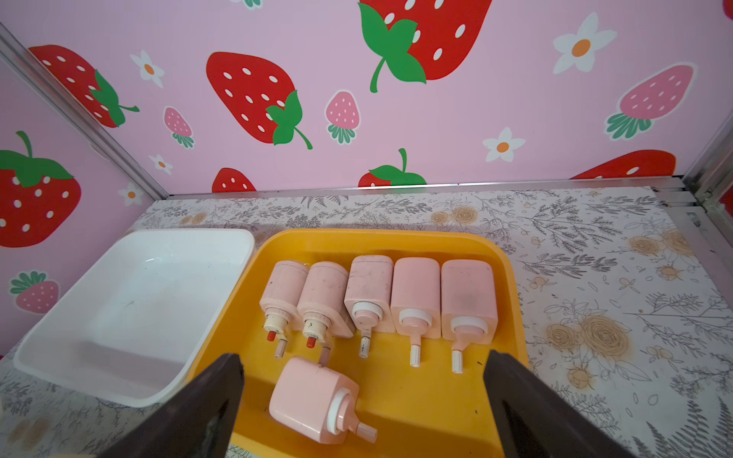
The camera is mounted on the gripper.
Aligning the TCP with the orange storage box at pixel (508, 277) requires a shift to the right.
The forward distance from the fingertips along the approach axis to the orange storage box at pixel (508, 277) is 15.9cm.
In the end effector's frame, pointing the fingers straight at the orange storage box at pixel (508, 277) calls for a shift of 15.3cm right and 8.0cm down.
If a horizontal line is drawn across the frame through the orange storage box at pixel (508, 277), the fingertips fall below it.
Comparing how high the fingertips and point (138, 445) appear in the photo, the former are higher.
